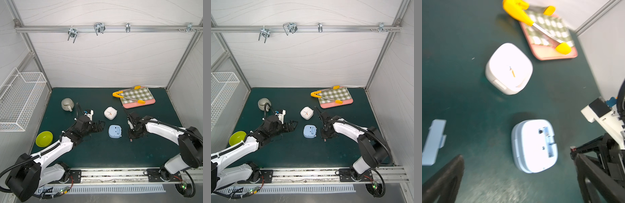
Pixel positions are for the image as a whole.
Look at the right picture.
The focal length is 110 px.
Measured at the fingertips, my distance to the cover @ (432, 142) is one hundred thirty-nine millimetres.
